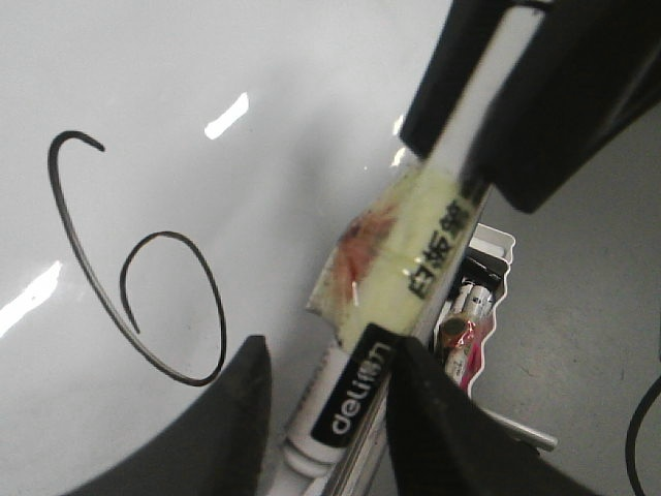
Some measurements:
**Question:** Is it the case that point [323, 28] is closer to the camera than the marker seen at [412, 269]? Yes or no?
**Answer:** no

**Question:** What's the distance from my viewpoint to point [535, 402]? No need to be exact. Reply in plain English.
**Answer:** The camera sees point [535, 402] at a depth of 111 cm.

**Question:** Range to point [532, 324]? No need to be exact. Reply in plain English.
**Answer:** The estimated depth of point [532, 324] from the camera is 123 cm.

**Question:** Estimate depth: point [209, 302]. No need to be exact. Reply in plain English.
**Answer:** Point [209, 302] appears at a camera distance of 18 cm.

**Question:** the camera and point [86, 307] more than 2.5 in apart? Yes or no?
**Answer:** yes

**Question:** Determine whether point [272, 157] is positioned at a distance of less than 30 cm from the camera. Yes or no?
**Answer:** yes

